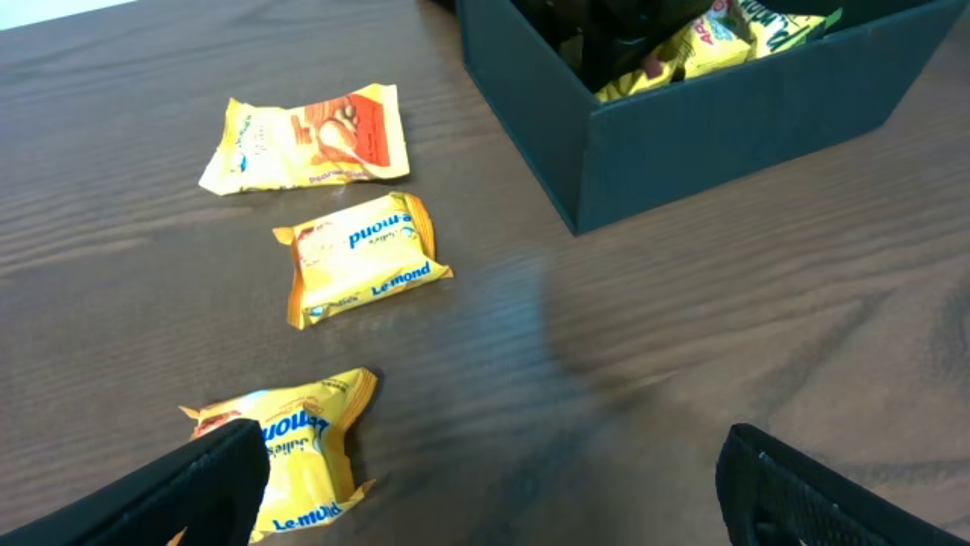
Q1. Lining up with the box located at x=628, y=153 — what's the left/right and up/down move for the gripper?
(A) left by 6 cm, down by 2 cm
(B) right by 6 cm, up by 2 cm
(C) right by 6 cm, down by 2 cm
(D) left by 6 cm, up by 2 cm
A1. B

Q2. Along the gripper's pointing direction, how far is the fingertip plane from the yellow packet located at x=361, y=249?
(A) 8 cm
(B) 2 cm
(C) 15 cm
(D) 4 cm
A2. C

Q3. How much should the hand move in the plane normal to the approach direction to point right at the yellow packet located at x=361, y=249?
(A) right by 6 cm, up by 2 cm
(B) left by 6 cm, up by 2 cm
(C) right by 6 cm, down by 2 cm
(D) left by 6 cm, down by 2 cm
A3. D

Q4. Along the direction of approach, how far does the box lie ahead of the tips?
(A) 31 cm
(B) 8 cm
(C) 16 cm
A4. C

